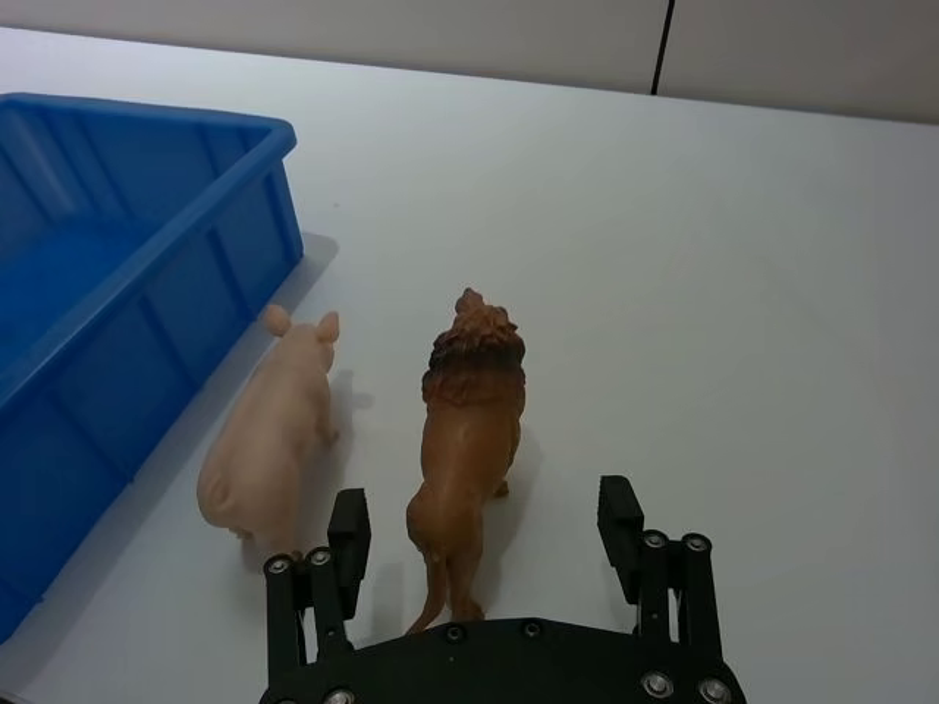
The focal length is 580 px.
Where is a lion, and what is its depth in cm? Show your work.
Pixel: (470, 424)
Edge pixels: (422, 457), (509, 468)
Size in pixels = √((509 - 422)² + (468 - 457)²) = 88 px
Actual size ≈ 2.6 cm
Depth = focal length × actual size / size in pixels = 580 × 2.6 / 88 = 17.1 cm
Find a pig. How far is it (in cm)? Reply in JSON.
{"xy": [273, 440], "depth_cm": 18.1}
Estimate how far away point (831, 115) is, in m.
0.43
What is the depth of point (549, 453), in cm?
23.1
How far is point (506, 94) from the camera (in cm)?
47.1
